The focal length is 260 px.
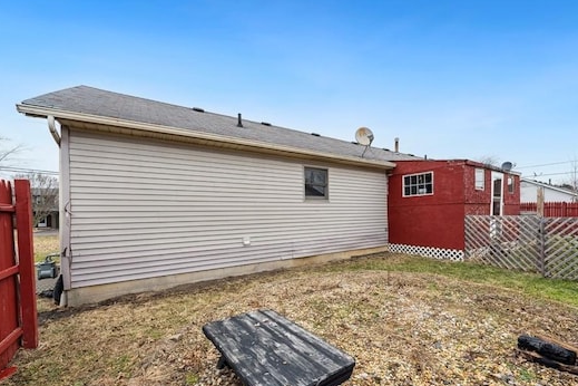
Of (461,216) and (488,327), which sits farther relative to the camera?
(461,216)

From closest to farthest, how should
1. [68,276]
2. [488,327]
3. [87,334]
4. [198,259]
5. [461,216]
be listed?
[488,327] → [87,334] → [68,276] → [198,259] → [461,216]

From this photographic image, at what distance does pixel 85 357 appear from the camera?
3143mm

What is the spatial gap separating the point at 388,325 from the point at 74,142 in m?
6.18

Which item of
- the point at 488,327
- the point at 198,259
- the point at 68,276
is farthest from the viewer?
the point at 198,259

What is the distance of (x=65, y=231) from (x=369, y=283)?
5.81 metres

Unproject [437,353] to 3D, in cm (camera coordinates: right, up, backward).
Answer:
(160, -172, -253)

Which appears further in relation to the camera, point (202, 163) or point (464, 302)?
point (202, 163)

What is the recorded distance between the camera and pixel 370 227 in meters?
9.38

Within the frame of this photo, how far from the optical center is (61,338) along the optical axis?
3.69m

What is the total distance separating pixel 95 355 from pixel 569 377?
16.4 feet

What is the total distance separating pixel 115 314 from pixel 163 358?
7.39ft

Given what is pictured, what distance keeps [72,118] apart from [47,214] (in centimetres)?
2898

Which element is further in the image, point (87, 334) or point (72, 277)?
point (72, 277)

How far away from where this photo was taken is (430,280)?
5215 mm

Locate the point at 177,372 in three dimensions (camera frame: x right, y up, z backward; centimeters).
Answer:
(-109, -180, -259)

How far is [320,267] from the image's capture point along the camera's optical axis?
7597 millimetres

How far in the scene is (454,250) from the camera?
7.79m

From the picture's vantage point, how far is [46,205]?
2428 centimetres

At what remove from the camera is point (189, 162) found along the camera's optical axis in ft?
20.8

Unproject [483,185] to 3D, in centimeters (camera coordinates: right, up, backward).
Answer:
(675, 23, -839)

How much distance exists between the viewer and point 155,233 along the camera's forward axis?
5.90 meters

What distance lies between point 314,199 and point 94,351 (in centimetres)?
618
